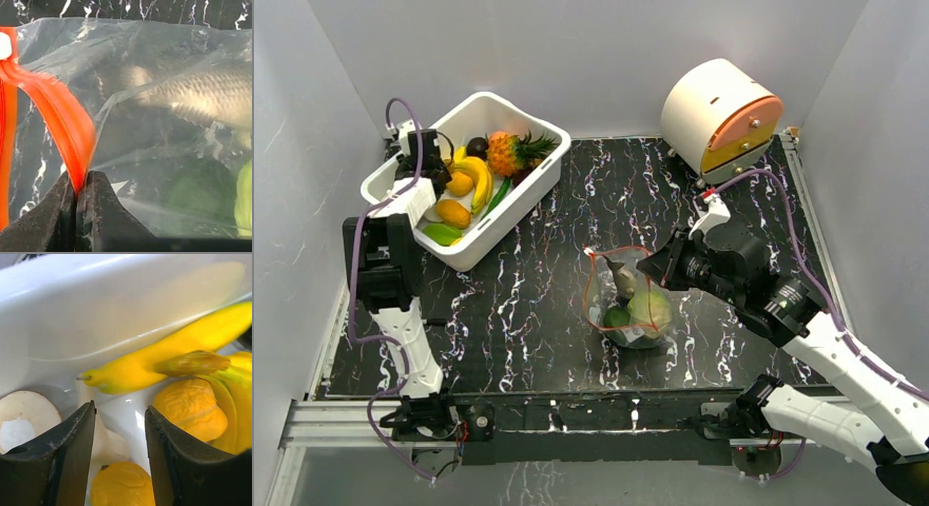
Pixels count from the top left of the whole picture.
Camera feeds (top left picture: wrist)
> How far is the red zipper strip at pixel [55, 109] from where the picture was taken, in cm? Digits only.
13.9
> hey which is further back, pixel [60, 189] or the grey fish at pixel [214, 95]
grey fish at pixel [214, 95]
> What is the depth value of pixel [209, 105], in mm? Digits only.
377
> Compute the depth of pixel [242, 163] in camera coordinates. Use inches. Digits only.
14.3
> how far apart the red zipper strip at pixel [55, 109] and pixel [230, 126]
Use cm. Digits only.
25.6
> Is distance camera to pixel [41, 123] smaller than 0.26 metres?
nope
